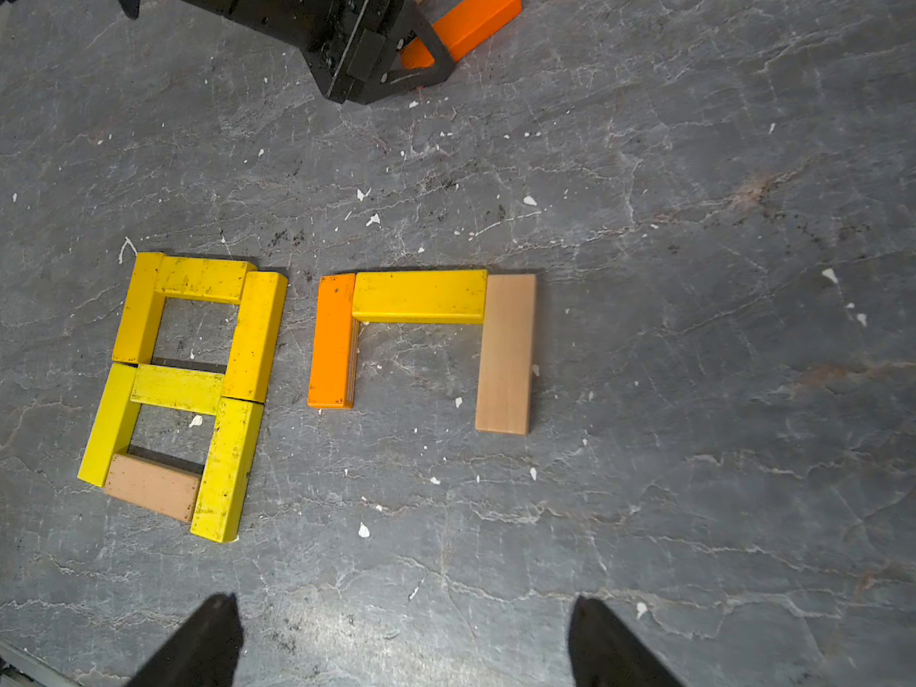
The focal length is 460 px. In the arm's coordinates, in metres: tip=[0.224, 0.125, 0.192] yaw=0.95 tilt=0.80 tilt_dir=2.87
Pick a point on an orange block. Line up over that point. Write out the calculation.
Orange block: at (335, 325)
Going straight down, the gripper lands at: (520, 541)
Error right in the image ≈ -0.117 m
Error up in the image ≈ 0.127 m
Image right, in the arm's axes = (cos(yaw), sin(yaw)) = (cos(0.95), sin(0.95)) = (0.582, 0.813)
Image up, in the arm's axes = (-sin(yaw), cos(yaw)) = (-0.813, 0.582)
Move = error right × image right + error up × image up = -0.117 × (0.582, 0.813) + 0.127 × (-0.813, 0.582) = (-0.171, -0.021) m
New position = tip + move = (0.224, 0.125) + (-0.171, -0.021) = (0.053, 0.104) m
Length of the move = √((-0.171)² + (-0.021)²) = 0.172 m
Lined up already (within 0.02 m)? 0.172 ≥ 0.02, so no
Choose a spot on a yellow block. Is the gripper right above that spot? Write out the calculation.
Yellow block: at (417, 297)
Going straight down, the gripper lands at: (520, 541)
Error right in the image ≈ -0.056 m
Error up in the image ≈ 0.138 m
Image right, in the arm's axes = (cos(yaw), sin(yaw)) = (cos(0.95), sin(0.95)) = (0.582, 0.813)
Image up, in the arm's axes = (-sin(yaw), cos(yaw)) = (-0.813, 0.582)
Move = error right × image right + error up × image up = -0.056 × (0.582, 0.813) + 0.138 × (-0.813, 0.582) = (-0.145, 0.035) m
New position = tip + move = (0.224, 0.125) + (-0.145, 0.035) = (0.079, 0.160) m
Length of the move = √((-0.145)² + 0.035²) = 0.149 m
Lined up (within 0.02 m)? 0.149 ≥ 0.02, so no
